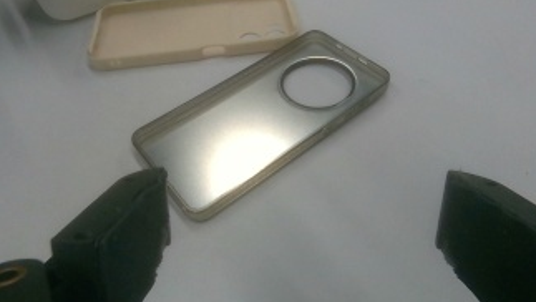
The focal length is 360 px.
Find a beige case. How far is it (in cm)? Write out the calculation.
Position in the image: (193, 27)
Opposite edges: (91, 38), (294, 16)
Span in the image = √((294 - 91)² + (38 - 16)²) = 204 px
Real span ≈ 16.9 cm
Depth = focal length × real span / span in the image = 360 × 16.9 / 204 = 29.8 cm
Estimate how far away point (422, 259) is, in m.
0.183
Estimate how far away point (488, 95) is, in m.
0.250
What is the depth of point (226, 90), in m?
0.262
